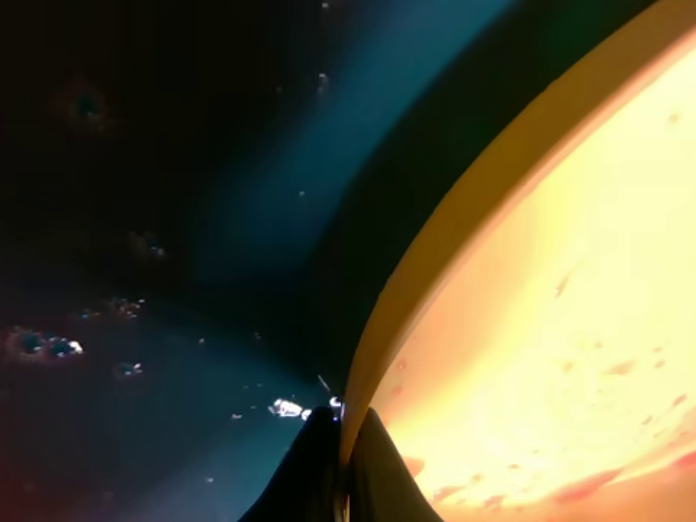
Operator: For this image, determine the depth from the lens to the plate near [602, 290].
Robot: 0.103 meters.
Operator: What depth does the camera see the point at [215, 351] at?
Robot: Roughly 0.090 meters from the viewpoint.
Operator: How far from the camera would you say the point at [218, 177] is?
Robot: It's about 0.069 meters away.
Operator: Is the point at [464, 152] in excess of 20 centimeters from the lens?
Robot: no
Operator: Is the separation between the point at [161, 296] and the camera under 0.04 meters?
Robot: no
